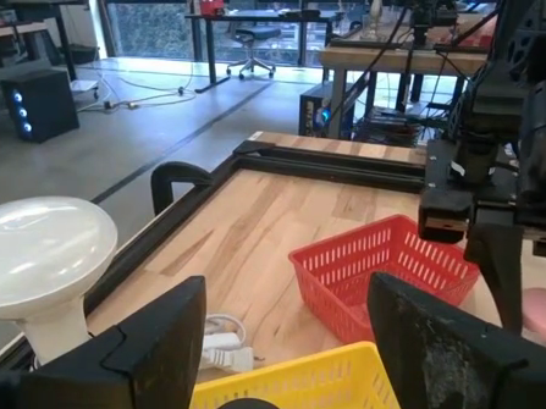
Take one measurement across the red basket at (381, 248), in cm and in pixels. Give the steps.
Real size ~ 15.7 cm
Opposite edges: (306, 305), (458, 247)
Apparent size = sqrt((458 - 306)**2 + (305 - 247)**2) = 163 px
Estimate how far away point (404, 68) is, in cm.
172.1
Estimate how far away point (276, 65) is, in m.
4.930
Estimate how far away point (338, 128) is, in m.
1.893
